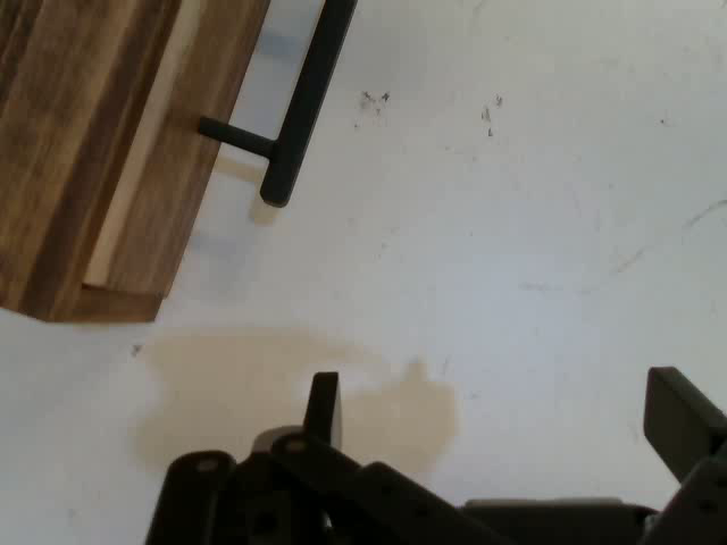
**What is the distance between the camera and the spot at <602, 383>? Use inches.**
16.3 inches

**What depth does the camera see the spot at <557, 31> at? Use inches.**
16.9 inches

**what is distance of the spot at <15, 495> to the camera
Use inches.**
16.1 inches

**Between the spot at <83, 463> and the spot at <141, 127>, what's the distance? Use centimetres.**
22.1 centimetres

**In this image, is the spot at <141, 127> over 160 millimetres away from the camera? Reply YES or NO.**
YES

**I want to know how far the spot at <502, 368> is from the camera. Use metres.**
0.416 metres

